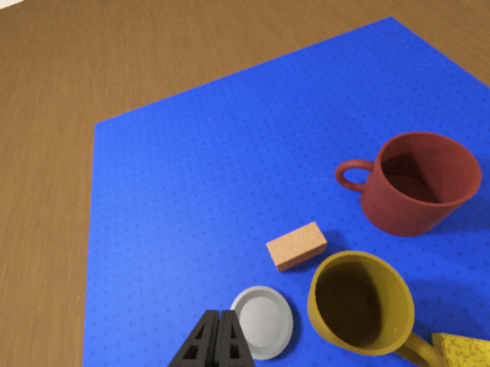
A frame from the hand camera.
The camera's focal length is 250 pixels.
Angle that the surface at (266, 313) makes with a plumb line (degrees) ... 90
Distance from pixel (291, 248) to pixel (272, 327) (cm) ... 9
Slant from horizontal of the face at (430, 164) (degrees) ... 90
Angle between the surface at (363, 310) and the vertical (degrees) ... 90
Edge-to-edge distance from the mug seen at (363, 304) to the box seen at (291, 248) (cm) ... 3
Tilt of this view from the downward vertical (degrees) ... 32
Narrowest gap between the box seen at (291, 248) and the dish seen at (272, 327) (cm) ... 2
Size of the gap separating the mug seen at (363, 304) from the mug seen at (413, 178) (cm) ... 7
